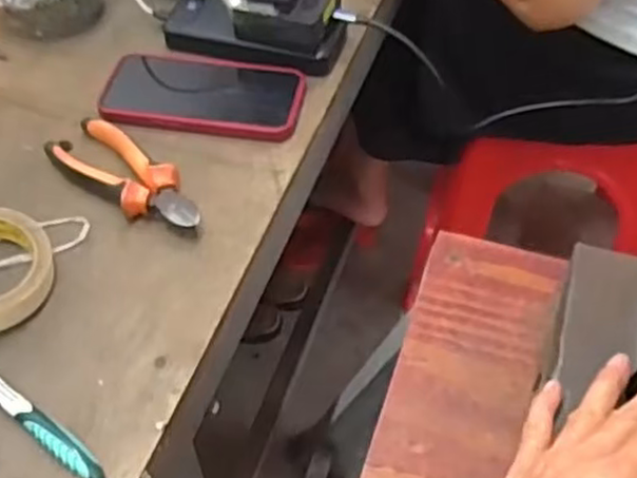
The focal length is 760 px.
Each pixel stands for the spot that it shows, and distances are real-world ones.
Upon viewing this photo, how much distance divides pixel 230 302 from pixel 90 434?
129mm

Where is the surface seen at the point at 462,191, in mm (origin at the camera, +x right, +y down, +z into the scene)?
(202, -66, 1086)

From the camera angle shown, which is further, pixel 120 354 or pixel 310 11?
pixel 310 11

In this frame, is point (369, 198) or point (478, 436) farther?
point (369, 198)

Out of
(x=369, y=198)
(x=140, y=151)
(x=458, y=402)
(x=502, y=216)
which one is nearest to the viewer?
(x=458, y=402)

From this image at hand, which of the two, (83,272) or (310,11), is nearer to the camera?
(83,272)

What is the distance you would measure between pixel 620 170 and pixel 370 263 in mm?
456

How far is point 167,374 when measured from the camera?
488 mm

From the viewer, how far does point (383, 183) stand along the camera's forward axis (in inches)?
47.85

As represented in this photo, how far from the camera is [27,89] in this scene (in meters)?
0.653

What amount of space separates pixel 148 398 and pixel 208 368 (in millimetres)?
51

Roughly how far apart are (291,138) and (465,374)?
231 mm

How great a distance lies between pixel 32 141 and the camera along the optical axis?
2.029ft

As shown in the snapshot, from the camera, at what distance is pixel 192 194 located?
58.0 centimetres

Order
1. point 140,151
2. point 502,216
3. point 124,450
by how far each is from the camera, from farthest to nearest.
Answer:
point 502,216 > point 140,151 > point 124,450

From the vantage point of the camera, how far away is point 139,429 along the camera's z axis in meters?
0.465

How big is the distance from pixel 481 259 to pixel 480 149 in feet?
1.584

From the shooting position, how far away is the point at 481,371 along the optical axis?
1.744 ft

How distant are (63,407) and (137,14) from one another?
0.410 m

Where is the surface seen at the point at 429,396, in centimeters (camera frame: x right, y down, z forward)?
(7.5, 10.7, 52.0)

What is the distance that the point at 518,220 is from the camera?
4.997 ft

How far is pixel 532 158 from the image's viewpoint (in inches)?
41.23

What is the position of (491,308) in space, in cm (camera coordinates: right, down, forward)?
(12.7, 5.1, 56.2)
